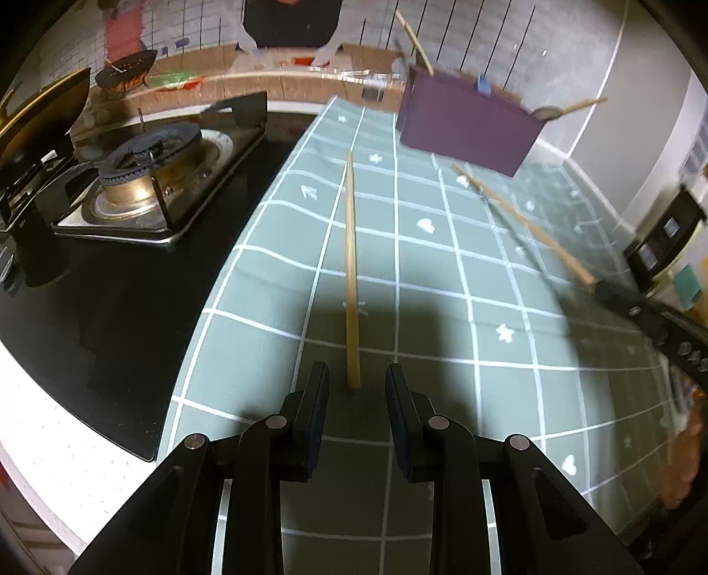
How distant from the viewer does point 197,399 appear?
0.102m

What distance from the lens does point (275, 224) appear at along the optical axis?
0.565 feet

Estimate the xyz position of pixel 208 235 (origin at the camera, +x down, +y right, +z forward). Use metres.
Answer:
(-0.044, -0.101, 0.164)

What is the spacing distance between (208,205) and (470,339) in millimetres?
209

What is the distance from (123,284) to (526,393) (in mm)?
269

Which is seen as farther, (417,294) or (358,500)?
(417,294)

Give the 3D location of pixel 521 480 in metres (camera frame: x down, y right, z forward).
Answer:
(0.047, 0.043, 0.049)

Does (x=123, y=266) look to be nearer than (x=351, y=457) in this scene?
No

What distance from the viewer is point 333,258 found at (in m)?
0.172

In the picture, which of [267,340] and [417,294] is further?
[417,294]

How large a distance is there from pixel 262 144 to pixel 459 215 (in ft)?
0.706

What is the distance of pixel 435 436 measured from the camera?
0.071 m

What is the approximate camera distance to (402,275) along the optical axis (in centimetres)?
17.5

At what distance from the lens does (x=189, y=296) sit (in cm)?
13.7

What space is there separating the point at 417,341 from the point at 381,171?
180 millimetres

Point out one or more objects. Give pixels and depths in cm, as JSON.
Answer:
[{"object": "checked cloth", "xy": [443, 354], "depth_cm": 14.6}]

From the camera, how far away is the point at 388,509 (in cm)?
9.6

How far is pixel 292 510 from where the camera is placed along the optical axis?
0.089 m
